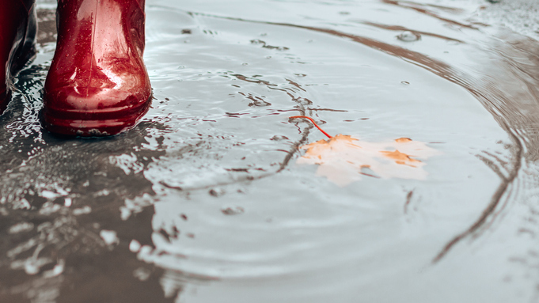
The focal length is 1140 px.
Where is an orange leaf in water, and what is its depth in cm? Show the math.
Location: (367, 159)
Endpoints: (301, 158), (436, 153)
Size in pixels = √((436 - 301)² + (158 - 153)²) = 135 px
True size ≈ 10.6 cm
Depth = focal length × true size / size in pixels = 1140 × 10.6 / 135 = 89.5 cm
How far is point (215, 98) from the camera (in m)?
0.98
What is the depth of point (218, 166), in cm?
88.2
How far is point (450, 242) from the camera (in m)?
0.80
